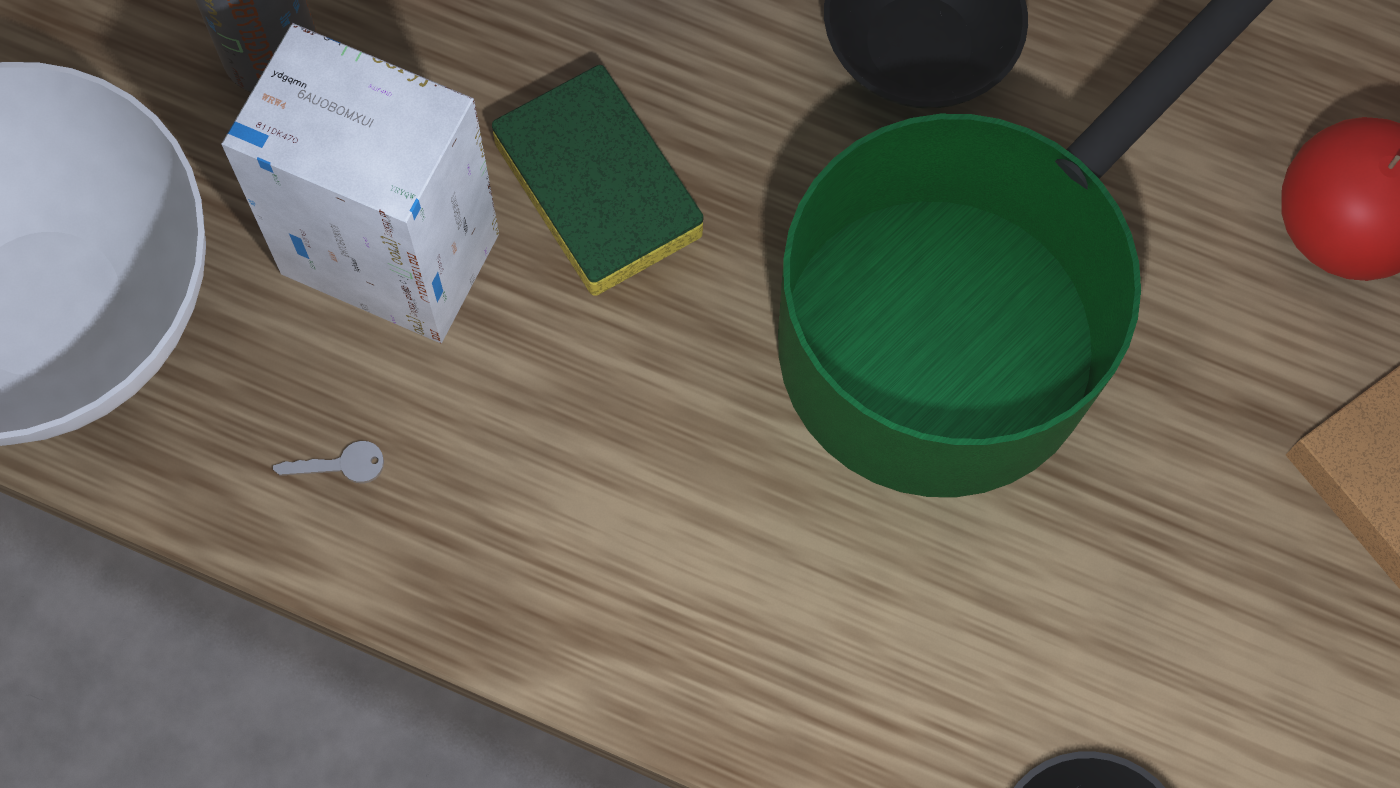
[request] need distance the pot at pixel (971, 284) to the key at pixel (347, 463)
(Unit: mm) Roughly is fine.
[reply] about 334 millimeters
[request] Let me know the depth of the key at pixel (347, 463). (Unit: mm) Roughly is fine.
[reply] about 1031 millimeters
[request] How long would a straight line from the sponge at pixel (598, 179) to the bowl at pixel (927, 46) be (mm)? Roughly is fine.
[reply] about 199 millimeters
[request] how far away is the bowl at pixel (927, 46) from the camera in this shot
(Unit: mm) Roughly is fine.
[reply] about 1113 millimeters
